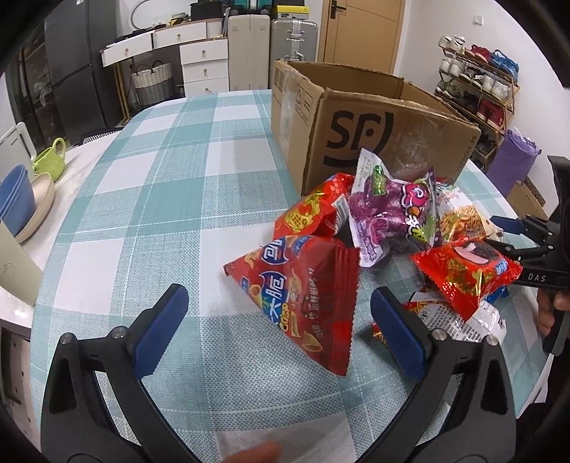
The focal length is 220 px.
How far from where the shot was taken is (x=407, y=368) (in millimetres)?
61

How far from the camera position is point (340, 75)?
0.926ft

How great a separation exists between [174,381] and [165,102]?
2.114 feet

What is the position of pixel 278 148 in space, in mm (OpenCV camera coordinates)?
(0, -113, 319)

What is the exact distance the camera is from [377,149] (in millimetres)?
186

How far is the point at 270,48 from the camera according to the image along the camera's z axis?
58.92 inches

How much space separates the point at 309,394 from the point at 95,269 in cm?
22.9

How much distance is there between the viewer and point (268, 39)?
1.418m

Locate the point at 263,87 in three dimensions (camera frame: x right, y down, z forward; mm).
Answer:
(-144, -1286, 1786)

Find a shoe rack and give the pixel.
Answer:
(477, 82)

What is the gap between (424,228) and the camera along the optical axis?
0.177m

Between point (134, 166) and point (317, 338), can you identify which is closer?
point (317, 338)

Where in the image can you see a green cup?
(50, 160)

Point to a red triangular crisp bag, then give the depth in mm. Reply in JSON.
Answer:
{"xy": [303, 303], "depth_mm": 113}

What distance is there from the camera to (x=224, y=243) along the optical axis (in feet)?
0.658

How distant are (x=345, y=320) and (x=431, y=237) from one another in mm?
142

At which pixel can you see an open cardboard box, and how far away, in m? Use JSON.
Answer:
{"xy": [356, 118], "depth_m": 0.158}

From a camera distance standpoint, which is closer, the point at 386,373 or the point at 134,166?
the point at 386,373

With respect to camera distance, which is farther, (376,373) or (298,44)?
(298,44)

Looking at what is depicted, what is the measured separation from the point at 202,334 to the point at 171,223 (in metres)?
0.122

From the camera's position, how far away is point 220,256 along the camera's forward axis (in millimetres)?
191
